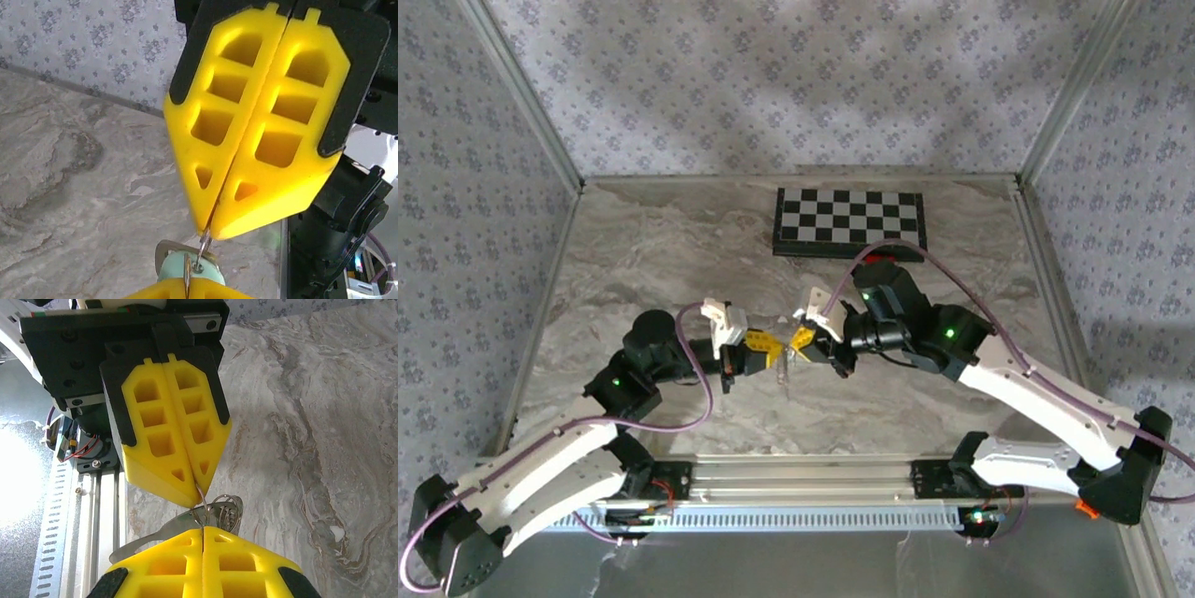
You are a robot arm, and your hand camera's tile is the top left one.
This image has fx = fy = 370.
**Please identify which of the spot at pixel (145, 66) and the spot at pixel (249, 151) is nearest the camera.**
The spot at pixel (249, 151)

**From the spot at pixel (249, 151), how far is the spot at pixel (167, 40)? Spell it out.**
Sixty-seven centimetres

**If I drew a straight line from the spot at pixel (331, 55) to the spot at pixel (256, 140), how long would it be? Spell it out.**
Three centimetres

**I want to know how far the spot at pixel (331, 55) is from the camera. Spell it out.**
Ten centimetres

